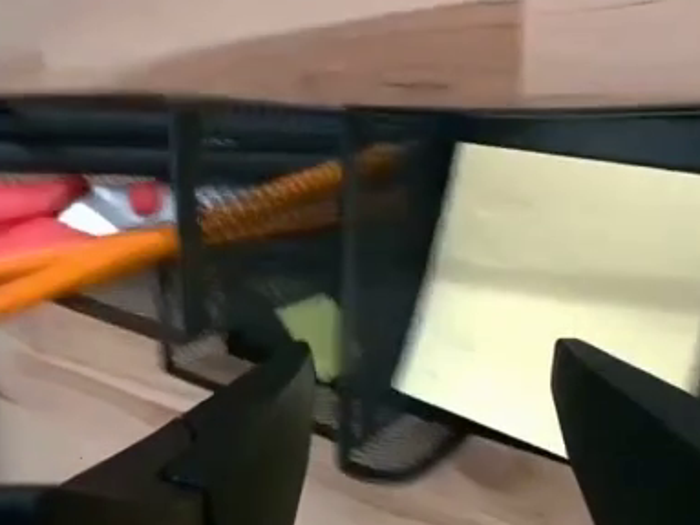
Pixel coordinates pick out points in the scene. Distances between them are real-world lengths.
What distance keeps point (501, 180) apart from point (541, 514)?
112mm

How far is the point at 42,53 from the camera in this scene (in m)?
0.343

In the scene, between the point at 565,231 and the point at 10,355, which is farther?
the point at 10,355

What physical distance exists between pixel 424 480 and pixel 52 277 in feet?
0.479

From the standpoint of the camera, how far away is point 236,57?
24.9 centimetres

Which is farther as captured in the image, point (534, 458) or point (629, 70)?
point (534, 458)

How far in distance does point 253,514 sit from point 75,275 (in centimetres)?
10.7

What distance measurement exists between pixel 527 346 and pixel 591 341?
0.060 feet

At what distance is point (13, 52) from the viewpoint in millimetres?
362

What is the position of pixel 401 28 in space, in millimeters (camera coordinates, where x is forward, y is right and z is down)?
(199, 17, -79)

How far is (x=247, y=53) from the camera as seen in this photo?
24.4cm

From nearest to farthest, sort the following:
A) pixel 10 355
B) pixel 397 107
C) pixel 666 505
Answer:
pixel 666 505 < pixel 397 107 < pixel 10 355

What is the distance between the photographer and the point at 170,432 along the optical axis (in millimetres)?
69

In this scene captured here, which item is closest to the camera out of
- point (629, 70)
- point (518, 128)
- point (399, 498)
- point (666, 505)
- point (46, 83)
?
point (666, 505)

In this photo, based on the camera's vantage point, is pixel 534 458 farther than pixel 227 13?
No

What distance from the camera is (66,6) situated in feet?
1.048

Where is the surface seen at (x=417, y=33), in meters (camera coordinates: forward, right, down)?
(0.195, 0.023, -0.076)

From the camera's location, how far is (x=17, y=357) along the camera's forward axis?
0.428 meters

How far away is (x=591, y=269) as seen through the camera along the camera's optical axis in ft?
0.544

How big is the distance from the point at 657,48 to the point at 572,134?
30 mm

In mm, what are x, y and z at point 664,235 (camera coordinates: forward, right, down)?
(154, 84, -7)

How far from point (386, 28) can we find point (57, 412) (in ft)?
1.110

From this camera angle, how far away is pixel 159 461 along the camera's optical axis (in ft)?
0.204
